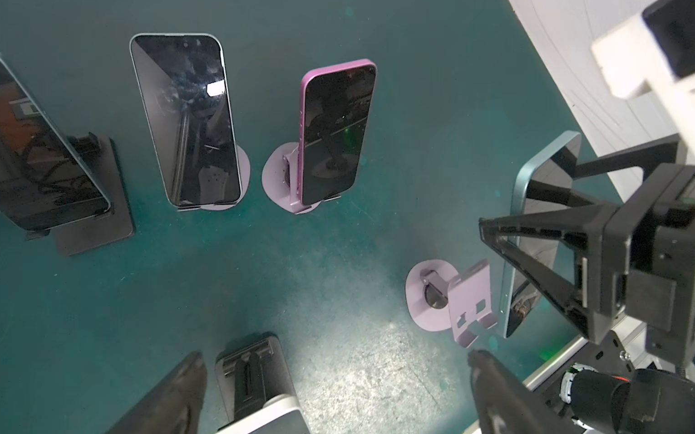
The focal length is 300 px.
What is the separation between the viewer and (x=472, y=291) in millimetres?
334

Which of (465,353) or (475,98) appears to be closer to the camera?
(465,353)

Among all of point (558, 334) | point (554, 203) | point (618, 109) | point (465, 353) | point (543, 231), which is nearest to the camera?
point (543, 231)

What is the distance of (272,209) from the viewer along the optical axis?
1.220 feet

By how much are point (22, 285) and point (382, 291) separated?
0.380 meters

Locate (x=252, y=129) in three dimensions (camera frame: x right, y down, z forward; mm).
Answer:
(-122, -106, 380)

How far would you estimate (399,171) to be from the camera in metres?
0.423

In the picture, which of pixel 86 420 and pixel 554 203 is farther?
pixel 86 420

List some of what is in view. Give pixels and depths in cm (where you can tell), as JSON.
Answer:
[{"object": "silver stand", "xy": [257, 403]}, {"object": "empty lilac phone stand", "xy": [468, 299], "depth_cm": 33.4}]

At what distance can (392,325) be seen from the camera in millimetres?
388

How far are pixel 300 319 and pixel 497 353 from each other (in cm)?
26.3

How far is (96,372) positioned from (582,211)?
41.9cm

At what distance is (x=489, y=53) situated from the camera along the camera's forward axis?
0.499m

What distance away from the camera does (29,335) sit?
0.294 m

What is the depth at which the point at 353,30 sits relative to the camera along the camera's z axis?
440 millimetres

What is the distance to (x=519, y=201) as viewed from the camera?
186 millimetres

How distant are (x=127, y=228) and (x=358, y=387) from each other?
1.003ft

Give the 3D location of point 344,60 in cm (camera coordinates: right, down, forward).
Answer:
(-0.5, -21.2, 42.8)
